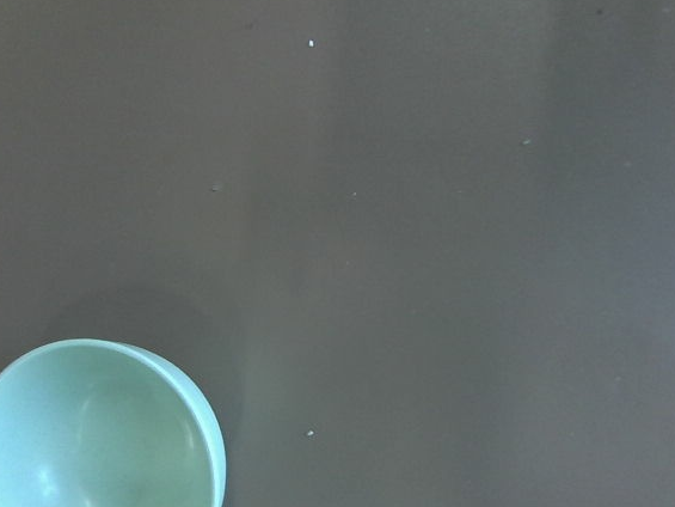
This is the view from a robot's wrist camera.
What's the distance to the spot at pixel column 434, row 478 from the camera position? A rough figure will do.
0.27 m

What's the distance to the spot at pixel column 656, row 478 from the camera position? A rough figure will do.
0.26 m

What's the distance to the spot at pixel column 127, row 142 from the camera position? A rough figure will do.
0.30 m

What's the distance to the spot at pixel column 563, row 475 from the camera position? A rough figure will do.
0.26 m

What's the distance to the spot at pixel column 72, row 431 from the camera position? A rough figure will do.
0.28 m

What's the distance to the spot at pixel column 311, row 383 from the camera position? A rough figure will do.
0.28 m

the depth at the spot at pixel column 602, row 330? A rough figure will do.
0.26 m

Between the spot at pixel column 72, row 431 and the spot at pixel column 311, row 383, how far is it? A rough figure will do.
0.13 m

